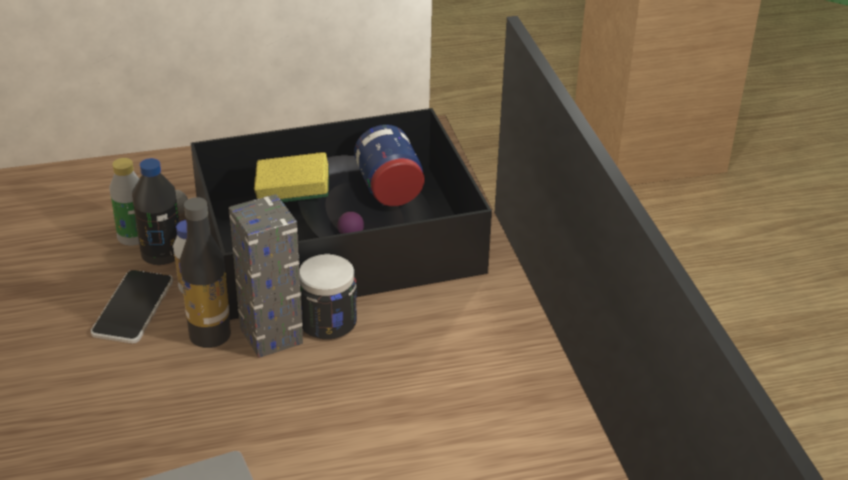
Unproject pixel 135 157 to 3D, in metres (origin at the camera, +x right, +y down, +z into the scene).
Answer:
(-0.495, -0.142, 2.199)

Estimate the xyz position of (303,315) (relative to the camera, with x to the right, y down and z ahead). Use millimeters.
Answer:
(-171, 107, 1822)

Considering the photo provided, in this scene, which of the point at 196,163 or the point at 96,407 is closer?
the point at 96,407

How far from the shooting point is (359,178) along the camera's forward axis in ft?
6.746

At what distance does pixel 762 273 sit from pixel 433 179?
4.399ft

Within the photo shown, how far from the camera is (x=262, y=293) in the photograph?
5.705 ft

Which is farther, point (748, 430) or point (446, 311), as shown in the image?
point (446, 311)

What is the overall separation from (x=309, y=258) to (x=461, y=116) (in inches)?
77.59

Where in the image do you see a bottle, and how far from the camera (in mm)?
(124, 201), 1953 mm

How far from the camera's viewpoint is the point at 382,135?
6.559ft

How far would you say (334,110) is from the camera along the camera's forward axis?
244.7 centimetres

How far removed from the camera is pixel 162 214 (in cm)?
191.2

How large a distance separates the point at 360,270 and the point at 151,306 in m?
0.310

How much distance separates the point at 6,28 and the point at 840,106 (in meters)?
2.566

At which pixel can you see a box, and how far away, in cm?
[267, 274], 172.4 cm

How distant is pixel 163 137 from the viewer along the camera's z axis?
7.838 ft

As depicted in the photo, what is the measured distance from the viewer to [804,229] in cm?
334.4

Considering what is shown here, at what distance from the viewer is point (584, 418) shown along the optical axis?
5.649 feet
